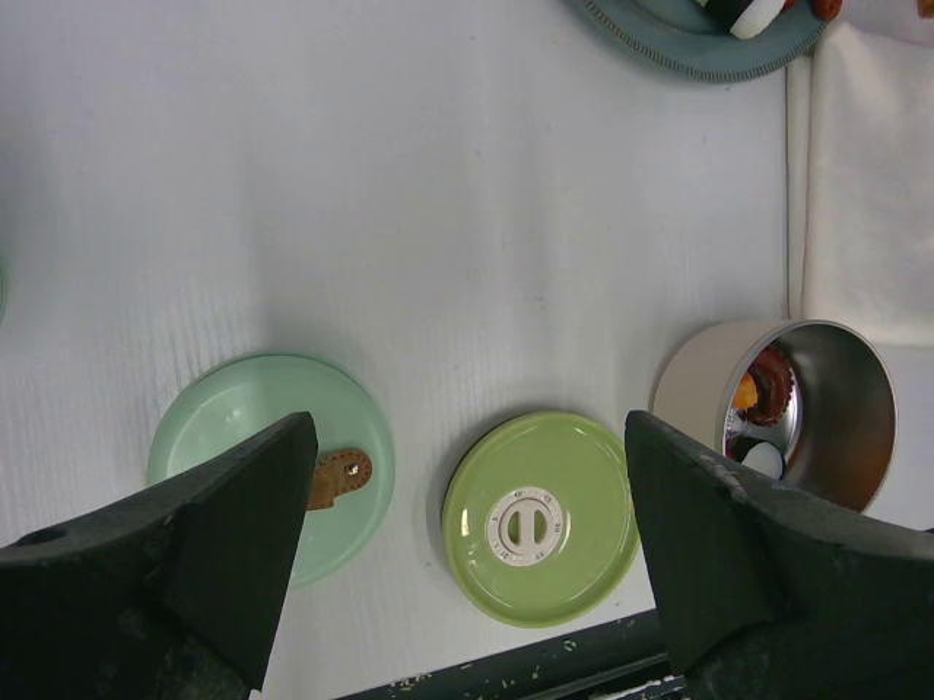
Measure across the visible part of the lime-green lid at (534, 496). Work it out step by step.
Actual size ≈ 11.4 cm
Opposite edges: (521, 417), (555, 623)
Apparent size = √((555 - 521)² + (623 - 417)²) = 209 px
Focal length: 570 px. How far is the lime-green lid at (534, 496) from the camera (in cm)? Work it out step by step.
Depth = focal length · actual size / apparent size = 570 · 11.4 / 209 = 31.1 cm
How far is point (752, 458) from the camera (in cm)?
33.0
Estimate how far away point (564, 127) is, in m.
0.304
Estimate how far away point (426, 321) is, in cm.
28.7
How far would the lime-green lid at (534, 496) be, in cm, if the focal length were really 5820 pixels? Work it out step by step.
Depth = focal length · actual size / apparent size = 5820 · 11.4 / 209 = 317.5 cm
